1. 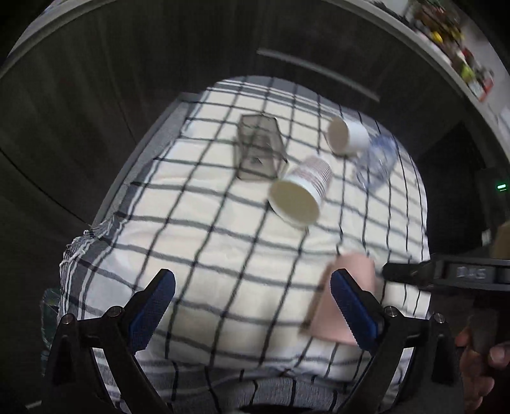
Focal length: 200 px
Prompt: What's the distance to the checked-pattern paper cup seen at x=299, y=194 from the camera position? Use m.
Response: 0.22 m.

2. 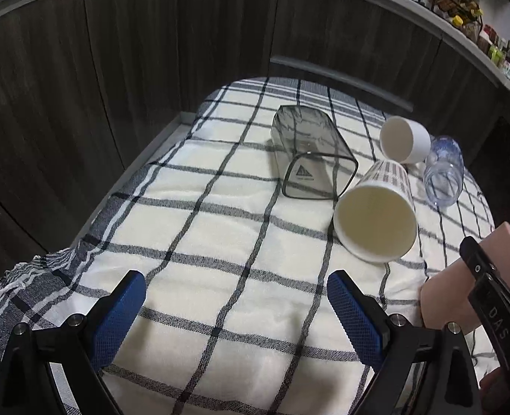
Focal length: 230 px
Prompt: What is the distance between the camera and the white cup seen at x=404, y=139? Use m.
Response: 0.25 m.

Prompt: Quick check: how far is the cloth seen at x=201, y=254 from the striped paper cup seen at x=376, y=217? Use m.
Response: 0.14 m.

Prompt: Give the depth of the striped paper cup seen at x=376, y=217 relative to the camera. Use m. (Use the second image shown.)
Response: 0.16 m.

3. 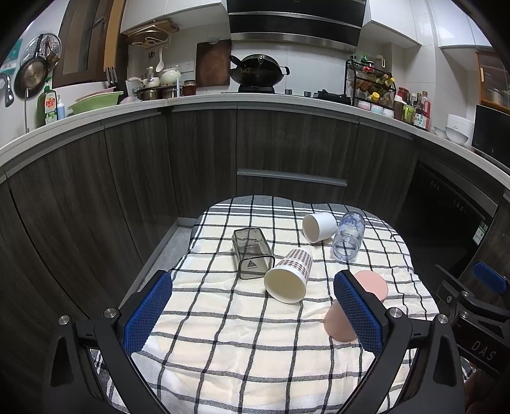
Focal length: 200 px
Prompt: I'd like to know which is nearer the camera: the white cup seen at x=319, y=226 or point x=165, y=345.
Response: Point x=165, y=345.

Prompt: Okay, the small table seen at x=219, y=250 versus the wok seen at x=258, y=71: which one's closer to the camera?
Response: The small table.

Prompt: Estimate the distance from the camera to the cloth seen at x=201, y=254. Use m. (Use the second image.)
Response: 0.17 m.

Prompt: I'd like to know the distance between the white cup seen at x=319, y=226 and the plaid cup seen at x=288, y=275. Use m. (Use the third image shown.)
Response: 0.17 m.

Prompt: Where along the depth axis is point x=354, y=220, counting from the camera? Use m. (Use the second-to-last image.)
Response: 0.18 m.

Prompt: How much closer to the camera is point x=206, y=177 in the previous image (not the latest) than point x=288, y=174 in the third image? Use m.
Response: 0.75 m.

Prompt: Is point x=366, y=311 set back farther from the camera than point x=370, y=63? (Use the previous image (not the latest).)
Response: No.

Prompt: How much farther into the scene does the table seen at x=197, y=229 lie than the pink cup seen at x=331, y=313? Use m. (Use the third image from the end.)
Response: 0.07 m.

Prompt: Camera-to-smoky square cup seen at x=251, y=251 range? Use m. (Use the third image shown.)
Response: 0.34 m.

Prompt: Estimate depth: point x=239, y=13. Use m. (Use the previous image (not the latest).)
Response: 0.59 m.

